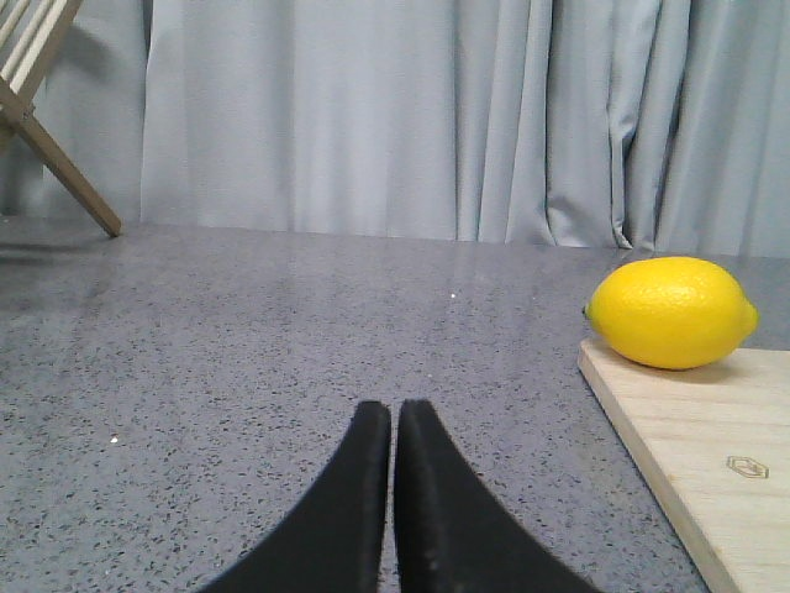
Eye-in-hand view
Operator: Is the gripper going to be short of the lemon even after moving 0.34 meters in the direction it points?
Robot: No
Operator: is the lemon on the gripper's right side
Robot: Yes
